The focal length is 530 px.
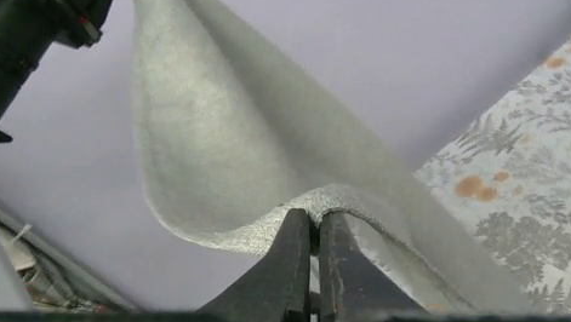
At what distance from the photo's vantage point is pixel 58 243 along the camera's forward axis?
33.06 inches

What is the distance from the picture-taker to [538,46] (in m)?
0.99

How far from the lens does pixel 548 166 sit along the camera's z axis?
76.0 centimetres

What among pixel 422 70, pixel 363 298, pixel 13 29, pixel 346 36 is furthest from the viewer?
pixel 422 70

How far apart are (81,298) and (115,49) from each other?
40.5 centimetres

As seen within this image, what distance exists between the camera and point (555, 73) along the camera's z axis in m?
0.89

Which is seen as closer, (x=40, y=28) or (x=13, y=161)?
(x=40, y=28)

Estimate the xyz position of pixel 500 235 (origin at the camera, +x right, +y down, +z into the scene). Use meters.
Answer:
(0.308, 0.107, 0.731)

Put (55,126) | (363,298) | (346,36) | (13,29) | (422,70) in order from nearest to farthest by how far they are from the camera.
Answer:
(363,298) → (13,29) → (55,126) → (346,36) → (422,70)

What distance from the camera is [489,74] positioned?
979 millimetres

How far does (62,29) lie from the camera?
1.490 feet

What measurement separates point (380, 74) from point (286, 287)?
85.3 centimetres

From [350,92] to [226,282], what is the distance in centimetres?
41.0

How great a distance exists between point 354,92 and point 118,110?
38.7cm

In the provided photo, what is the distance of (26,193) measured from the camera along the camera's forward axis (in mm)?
793

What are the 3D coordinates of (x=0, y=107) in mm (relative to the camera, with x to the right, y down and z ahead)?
(-224, -43, 426)

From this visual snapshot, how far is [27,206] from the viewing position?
2.629 feet

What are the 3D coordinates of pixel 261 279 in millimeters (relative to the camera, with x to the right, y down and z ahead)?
(-4, 21, 92)

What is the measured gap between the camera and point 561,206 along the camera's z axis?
0.70m

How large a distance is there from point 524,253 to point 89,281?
663mm

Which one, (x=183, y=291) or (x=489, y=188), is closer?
(x=489, y=188)

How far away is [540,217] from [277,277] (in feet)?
2.35

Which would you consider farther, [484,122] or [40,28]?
[484,122]
